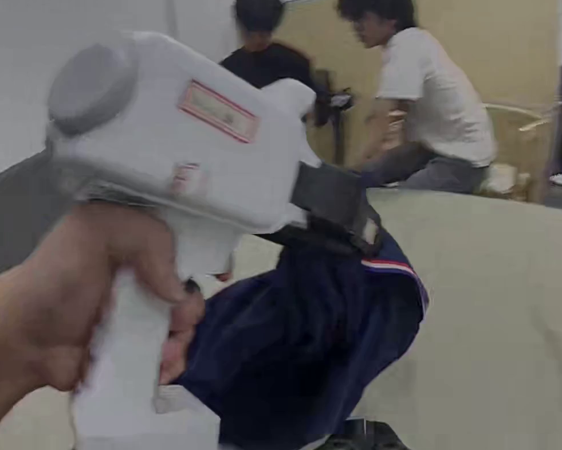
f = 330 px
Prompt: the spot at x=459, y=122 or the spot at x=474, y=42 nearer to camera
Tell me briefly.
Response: The spot at x=459, y=122, I think.

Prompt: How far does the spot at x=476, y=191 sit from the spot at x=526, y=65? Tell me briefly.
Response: Approximately 38.3 in.

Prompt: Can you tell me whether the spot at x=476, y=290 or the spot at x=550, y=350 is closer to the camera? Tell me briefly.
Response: That would be the spot at x=550, y=350.

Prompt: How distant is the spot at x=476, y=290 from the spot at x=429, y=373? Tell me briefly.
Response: Close to 8.3 in.

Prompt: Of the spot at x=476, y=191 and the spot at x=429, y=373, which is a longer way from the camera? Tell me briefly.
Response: I think the spot at x=476, y=191.

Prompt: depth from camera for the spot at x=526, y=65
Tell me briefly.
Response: Somewhere near 51.0 in.

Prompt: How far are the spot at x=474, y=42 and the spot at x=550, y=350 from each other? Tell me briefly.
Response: About 69.5 in.

